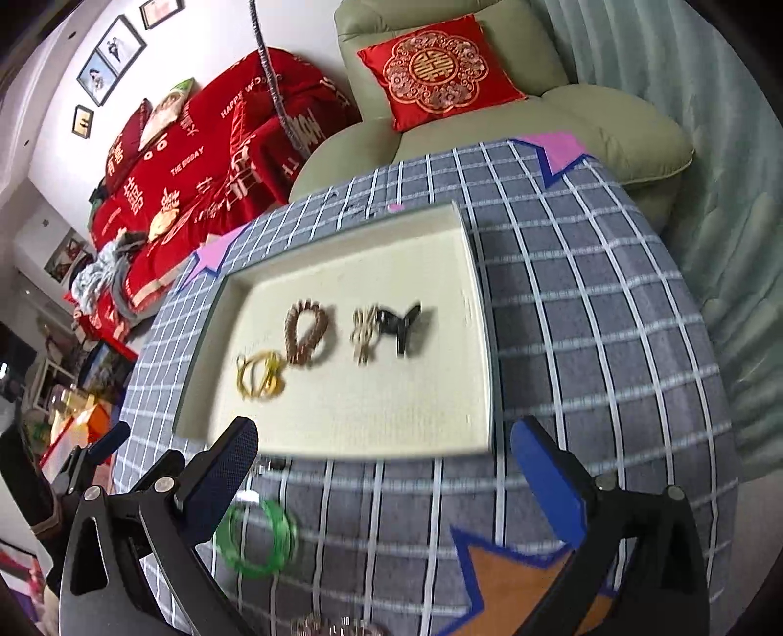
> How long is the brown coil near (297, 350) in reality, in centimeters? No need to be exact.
6
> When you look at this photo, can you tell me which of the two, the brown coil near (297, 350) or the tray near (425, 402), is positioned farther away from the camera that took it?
brown coil
